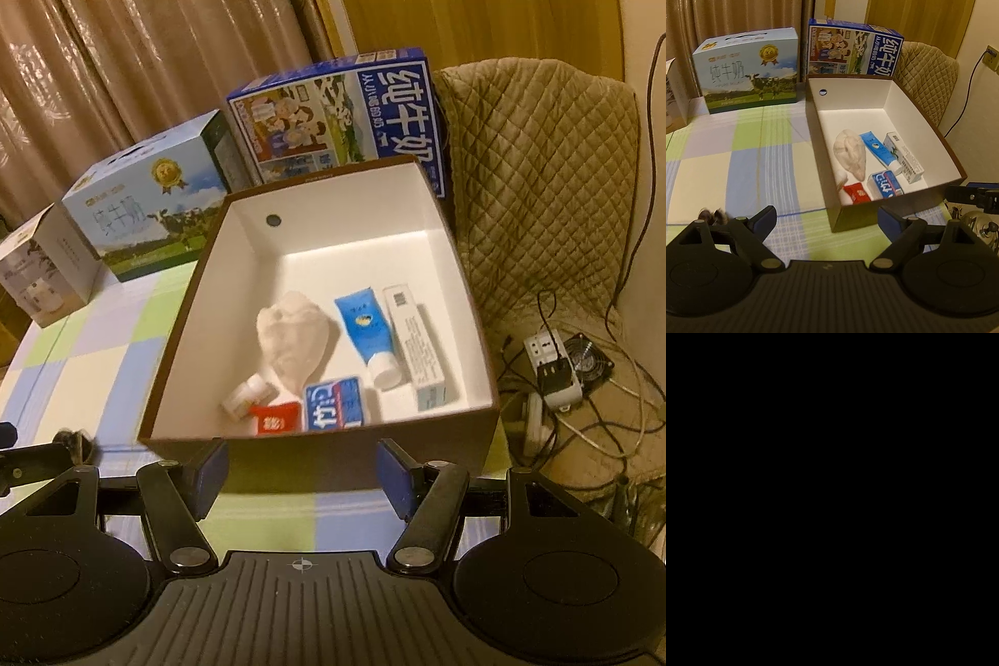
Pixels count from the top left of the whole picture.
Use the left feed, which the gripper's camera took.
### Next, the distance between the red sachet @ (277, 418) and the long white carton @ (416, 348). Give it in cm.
14.4 centimetres

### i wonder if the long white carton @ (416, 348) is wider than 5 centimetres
No

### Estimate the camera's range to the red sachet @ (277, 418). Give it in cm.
36.1 centimetres

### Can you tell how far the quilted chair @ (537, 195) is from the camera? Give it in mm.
524 millimetres

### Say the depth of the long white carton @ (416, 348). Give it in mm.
328 millimetres

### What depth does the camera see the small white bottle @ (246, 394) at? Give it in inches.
14.8 inches

